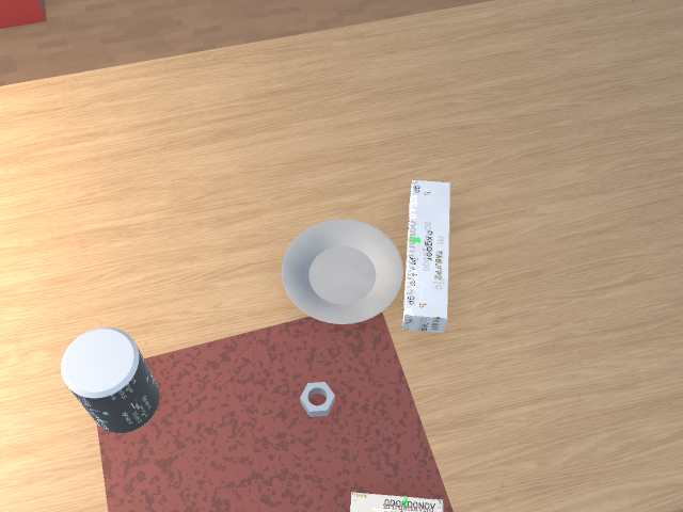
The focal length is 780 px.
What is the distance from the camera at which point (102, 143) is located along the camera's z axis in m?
1.02

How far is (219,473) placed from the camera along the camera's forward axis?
798 millimetres

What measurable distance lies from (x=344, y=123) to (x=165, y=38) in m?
1.17

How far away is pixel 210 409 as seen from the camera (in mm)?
834

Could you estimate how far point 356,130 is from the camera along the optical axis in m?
1.04

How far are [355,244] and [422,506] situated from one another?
1.052 feet

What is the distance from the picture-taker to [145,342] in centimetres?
87.5

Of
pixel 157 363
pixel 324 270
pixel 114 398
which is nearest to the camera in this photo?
pixel 114 398

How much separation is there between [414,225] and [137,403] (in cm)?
37.0

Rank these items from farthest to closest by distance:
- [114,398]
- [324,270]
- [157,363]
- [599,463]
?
[324,270]
[157,363]
[599,463]
[114,398]

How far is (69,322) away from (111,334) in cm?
15.5

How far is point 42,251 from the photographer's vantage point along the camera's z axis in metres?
0.94

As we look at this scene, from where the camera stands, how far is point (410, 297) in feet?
2.83

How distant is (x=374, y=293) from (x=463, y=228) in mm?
148

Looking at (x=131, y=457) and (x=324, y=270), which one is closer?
(x=131, y=457)

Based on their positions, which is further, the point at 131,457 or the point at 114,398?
the point at 131,457

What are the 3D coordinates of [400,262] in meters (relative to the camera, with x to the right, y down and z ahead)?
(0.070, 0.008, 0.911)

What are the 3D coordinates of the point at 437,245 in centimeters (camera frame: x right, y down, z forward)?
(11.1, -1.2, 89.8)

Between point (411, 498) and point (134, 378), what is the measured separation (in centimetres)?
29.2

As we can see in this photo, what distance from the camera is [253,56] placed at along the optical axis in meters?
1.11

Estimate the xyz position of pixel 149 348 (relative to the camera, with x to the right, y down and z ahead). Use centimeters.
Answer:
(-21.5, 10.4, 87.1)

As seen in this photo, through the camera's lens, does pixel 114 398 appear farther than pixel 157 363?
No

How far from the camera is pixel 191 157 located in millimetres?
1013
